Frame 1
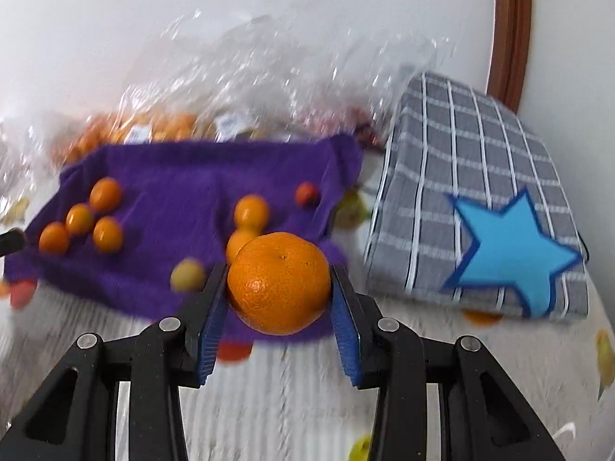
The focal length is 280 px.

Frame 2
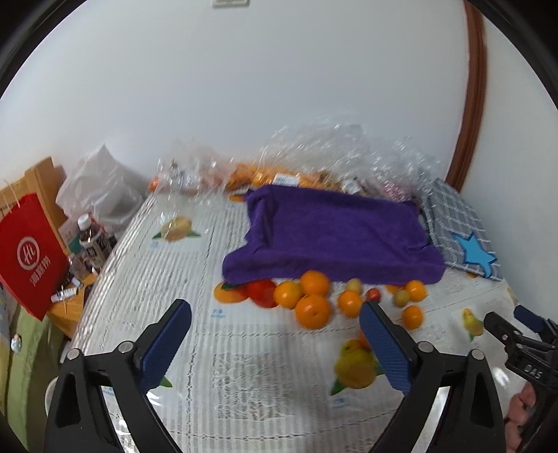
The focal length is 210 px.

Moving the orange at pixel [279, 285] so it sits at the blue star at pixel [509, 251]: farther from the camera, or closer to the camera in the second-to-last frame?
Farther.
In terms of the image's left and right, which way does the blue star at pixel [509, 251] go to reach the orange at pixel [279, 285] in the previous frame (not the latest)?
Left.
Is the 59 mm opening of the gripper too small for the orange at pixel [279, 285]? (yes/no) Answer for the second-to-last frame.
No.
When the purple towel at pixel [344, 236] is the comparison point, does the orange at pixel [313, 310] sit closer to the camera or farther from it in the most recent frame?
Closer.
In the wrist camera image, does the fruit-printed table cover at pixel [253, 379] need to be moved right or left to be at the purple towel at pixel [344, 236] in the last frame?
Right.
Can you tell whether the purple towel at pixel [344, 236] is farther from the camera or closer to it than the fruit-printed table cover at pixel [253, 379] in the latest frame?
Farther.
